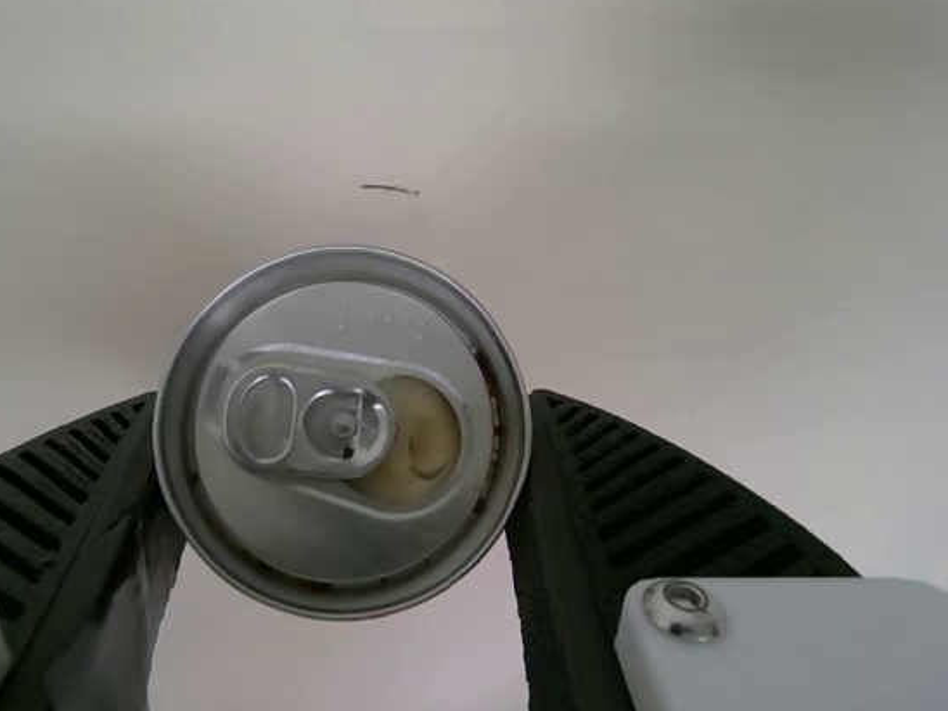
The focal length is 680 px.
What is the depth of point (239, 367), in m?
0.109
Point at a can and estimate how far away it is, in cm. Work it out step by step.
Location: (343, 422)
Opposite edges: (263, 601), (423, 264)
Apparent size = √((423 - 263)² + (601 - 264)²) = 373 px
Real size ≈ 5.9 cm
Depth = focal length · real size / apparent size = 680 · 5.9 / 373 = 10.8 cm
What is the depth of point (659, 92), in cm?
28.1
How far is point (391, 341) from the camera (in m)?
0.111
